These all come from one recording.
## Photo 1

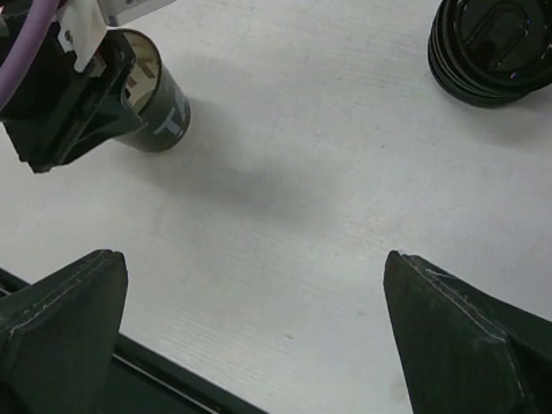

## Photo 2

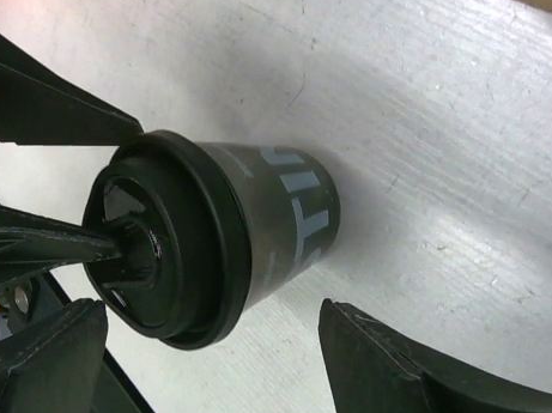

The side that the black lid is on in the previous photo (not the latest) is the right.
